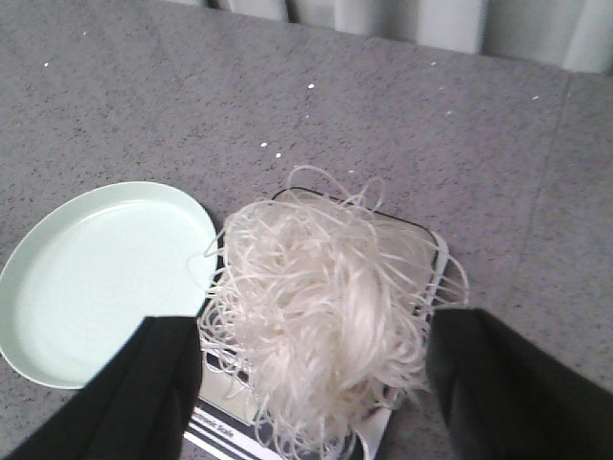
| depth excess of point (409, 155) over point (552, 353) | 11 centimetres |
| camera depth of point (553, 195) | 39 centimetres |
| lens-to-point (510, 47) distance | 51 centimetres |
| point (510, 47) distance from point (552, 353) | 34 centimetres |
